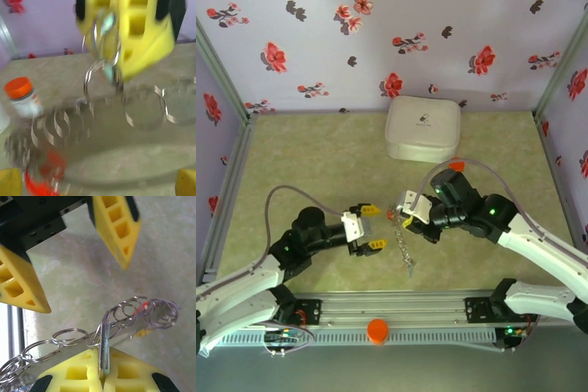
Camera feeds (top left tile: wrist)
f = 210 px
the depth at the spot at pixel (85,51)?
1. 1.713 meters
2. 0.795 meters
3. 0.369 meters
2
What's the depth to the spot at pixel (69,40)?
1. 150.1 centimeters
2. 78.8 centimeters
2
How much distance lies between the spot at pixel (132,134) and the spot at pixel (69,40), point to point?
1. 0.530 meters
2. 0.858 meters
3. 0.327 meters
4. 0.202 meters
1
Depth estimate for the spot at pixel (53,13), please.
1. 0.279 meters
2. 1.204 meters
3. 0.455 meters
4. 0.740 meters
4
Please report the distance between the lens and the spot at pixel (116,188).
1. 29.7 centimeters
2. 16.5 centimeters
1
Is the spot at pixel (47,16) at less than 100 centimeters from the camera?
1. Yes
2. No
1
